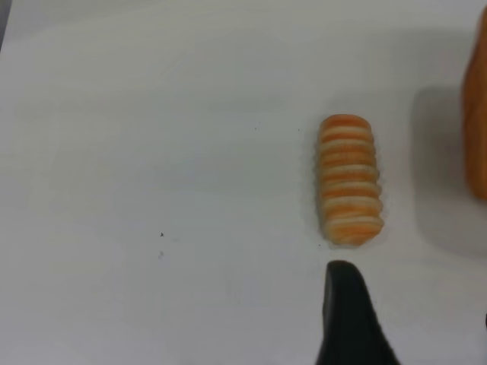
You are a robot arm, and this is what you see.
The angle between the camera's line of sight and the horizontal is 66 deg.
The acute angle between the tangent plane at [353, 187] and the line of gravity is 85 deg.
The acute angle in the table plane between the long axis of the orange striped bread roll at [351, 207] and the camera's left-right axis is 88 deg.
